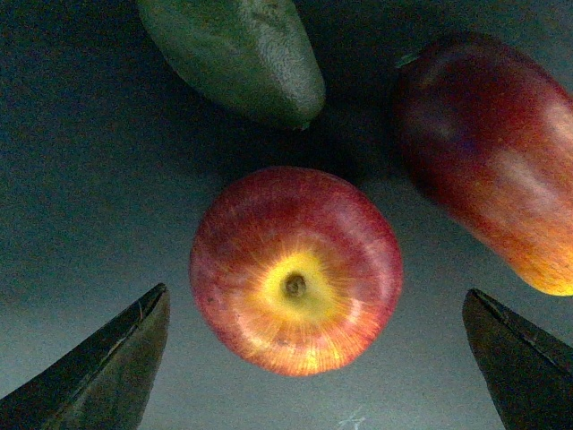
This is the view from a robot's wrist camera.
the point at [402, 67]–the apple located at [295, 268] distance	9.7cm
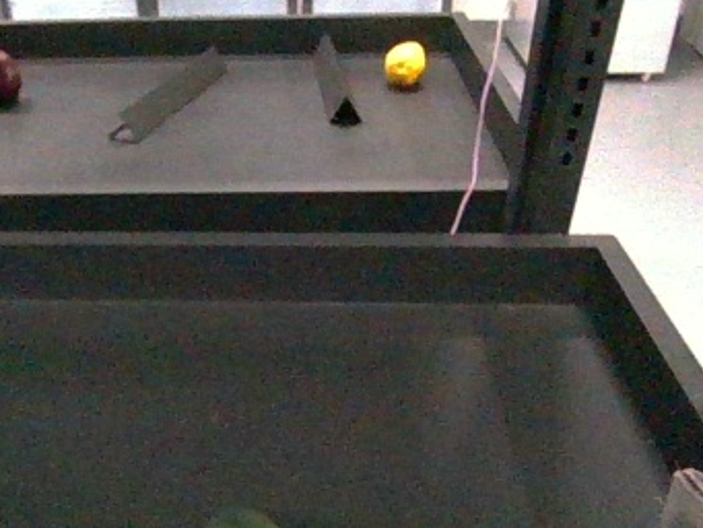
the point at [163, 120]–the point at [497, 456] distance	80.3cm
